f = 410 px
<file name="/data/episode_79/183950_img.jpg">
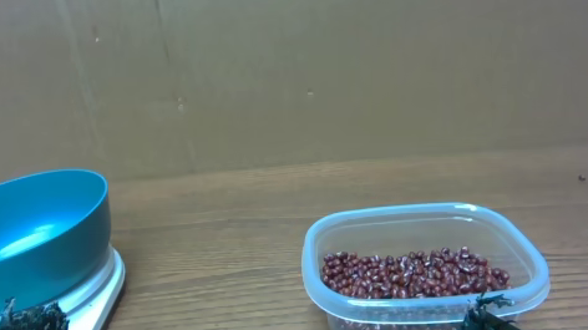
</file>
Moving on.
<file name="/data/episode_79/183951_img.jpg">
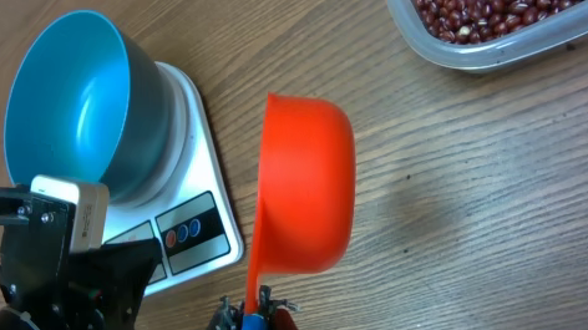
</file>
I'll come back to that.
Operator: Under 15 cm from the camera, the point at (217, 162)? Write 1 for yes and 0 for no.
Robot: 0
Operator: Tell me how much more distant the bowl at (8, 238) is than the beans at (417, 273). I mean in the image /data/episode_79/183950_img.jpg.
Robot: 7.2 cm
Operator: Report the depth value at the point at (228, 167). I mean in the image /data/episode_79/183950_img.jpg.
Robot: 63.7 cm
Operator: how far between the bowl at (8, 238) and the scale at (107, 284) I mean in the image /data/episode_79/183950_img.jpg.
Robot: 13.0 cm
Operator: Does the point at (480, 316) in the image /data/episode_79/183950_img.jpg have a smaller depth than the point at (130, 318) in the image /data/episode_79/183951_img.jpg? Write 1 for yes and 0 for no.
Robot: 1
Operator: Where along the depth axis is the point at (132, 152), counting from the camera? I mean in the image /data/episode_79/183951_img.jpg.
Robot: 29.8 cm
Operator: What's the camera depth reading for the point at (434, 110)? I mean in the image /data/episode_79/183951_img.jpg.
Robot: 29.1 cm
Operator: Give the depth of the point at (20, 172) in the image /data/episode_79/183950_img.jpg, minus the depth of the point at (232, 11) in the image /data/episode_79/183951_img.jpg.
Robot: 24.9 cm
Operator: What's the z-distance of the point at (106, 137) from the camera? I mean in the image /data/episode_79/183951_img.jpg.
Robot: 38.2 cm
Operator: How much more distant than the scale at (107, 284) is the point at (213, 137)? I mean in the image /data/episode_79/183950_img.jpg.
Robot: 25.6 cm
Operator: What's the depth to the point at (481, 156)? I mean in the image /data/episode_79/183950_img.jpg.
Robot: 60.5 cm
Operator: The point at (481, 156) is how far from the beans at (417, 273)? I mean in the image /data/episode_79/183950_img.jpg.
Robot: 34.8 cm
